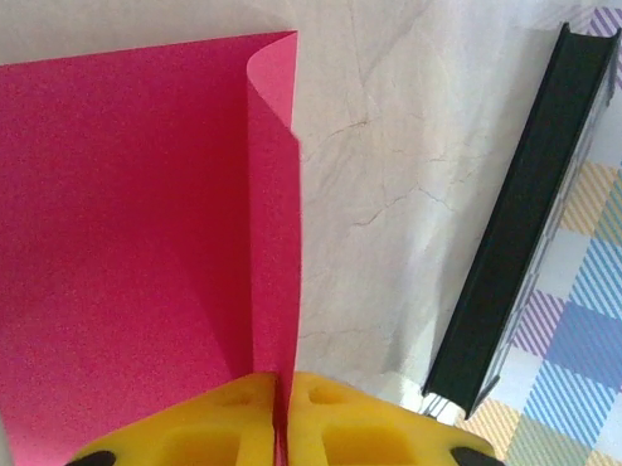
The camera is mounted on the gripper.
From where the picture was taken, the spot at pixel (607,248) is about 0.62 metres away.
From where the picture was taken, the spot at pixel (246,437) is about 0.07 metres away.
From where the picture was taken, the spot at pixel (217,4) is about 0.11 metres away.
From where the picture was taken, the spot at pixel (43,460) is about 0.11 metres away.
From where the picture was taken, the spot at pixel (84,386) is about 0.11 metres away.
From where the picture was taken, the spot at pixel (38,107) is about 0.08 metres away.
